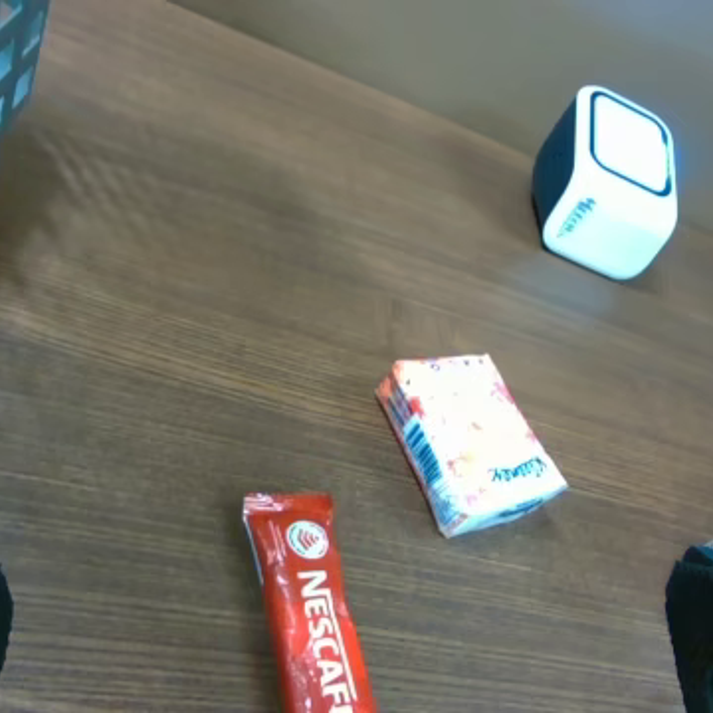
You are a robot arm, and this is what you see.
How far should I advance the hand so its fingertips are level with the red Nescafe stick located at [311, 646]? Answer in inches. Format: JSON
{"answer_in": 2.6}

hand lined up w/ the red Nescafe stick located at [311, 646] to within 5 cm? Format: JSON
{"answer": false}

